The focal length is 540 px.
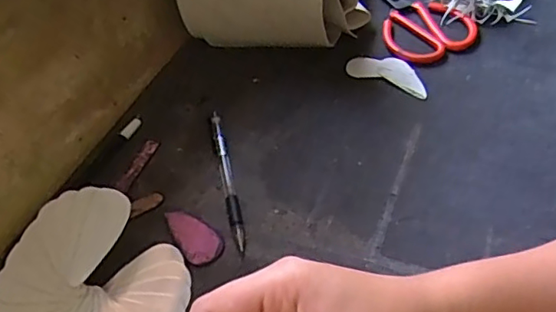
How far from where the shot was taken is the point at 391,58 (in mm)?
556

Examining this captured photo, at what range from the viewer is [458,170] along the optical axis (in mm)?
447

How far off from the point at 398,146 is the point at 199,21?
255 mm

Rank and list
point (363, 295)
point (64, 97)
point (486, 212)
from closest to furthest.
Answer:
point (363, 295), point (486, 212), point (64, 97)

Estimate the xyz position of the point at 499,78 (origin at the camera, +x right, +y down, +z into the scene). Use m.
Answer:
(0.224, -0.078, 0.514)

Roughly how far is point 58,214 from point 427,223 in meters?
0.279

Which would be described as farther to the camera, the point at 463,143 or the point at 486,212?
the point at 463,143

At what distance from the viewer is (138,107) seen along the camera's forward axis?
1.866ft

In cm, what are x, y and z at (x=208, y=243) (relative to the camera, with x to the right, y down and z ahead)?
(-5.2, 6.9, 45.0)

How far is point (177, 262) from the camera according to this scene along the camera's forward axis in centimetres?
44.0

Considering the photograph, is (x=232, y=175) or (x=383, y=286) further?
(x=232, y=175)

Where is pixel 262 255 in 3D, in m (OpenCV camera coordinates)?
(-0.009, 0.078, 0.436)

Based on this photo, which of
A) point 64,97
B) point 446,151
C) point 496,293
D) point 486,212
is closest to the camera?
point 496,293

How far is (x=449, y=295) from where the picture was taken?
25.9 centimetres

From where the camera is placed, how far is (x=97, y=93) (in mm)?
542

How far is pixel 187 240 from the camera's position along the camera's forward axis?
0.456 metres

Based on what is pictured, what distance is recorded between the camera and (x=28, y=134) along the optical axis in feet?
1.592

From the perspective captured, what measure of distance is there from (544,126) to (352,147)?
177 millimetres

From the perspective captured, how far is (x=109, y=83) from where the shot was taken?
0.553 metres

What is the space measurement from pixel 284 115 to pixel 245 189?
93 millimetres

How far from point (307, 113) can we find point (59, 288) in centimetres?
25.0

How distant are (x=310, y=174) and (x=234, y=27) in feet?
0.632

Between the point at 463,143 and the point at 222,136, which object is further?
the point at 222,136
